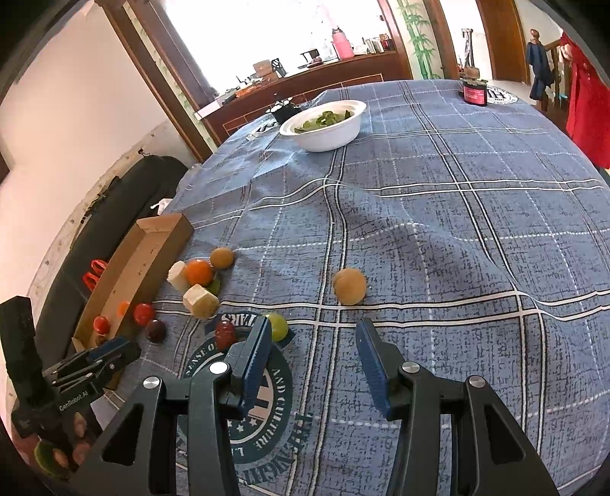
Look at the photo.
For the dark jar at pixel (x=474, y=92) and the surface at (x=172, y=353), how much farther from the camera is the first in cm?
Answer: 9.3 centimetres
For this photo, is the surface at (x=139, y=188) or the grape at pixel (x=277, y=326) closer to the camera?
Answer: the grape at pixel (x=277, y=326)
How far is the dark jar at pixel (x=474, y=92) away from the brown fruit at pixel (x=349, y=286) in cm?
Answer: 51.3 centimetres
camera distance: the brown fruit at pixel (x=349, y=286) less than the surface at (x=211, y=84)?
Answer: yes
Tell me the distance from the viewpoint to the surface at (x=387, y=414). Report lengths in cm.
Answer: 6.3 centimetres
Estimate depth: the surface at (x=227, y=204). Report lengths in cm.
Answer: 36.3 centimetres
